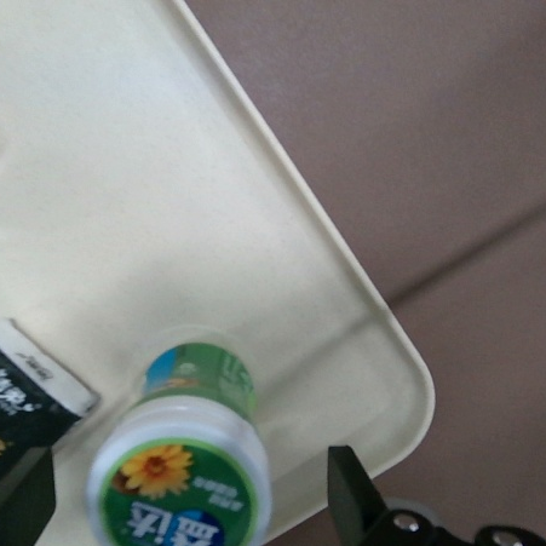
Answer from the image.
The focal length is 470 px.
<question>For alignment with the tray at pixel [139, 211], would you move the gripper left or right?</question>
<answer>left</answer>
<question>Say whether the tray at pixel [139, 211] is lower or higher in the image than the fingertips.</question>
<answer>higher</answer>
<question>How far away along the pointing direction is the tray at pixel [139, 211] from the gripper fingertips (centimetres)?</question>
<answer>5.5</answer>
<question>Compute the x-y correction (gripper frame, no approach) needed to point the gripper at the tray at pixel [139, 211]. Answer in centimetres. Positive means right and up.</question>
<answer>(-2.7, 8.1)</answer>
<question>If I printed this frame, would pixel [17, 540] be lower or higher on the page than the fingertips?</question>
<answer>lower</answer>
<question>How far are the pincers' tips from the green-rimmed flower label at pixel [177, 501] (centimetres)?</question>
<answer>2.5</answer>
